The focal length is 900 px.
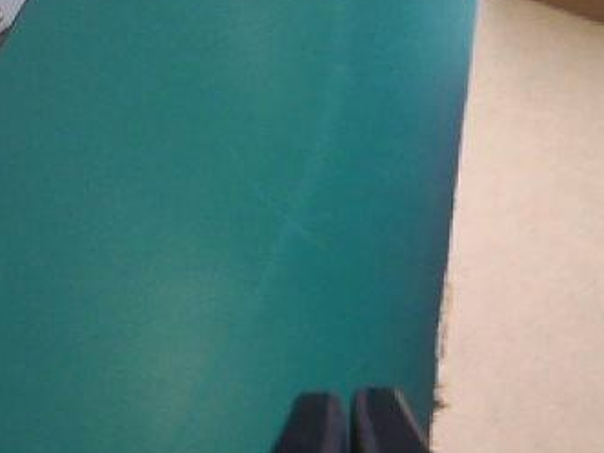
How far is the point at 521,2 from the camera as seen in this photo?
44.0 cm

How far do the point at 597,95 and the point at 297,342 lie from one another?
0.184 meters

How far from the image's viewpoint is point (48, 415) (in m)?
0.356

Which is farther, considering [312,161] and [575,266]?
[312,161]

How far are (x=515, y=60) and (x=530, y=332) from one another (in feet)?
0.474

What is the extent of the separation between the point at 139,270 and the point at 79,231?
41mm

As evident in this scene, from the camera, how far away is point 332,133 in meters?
0.437

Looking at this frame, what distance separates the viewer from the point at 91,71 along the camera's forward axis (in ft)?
1.635

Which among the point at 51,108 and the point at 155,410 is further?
the point at 51,108

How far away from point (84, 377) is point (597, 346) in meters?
0.200

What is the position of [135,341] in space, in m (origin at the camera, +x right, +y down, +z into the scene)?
(-0.068, 0.047, 0.373)

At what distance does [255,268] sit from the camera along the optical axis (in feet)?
1.276

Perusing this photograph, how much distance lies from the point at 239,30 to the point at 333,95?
0.083 m

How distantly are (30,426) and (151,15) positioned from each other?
0.868 ft

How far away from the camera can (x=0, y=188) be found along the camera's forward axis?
44.5 cm

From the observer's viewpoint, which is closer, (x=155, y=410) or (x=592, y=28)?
(x=155, y=410)

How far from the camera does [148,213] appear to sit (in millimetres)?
420

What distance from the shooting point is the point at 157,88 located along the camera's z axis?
0.480 meters

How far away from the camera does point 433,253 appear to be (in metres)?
0.379

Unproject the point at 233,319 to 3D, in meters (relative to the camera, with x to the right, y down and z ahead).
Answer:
(-0.028, 0.038, 0.372)

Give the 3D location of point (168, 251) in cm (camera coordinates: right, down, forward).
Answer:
(-5.9, 1.1, 40.1)
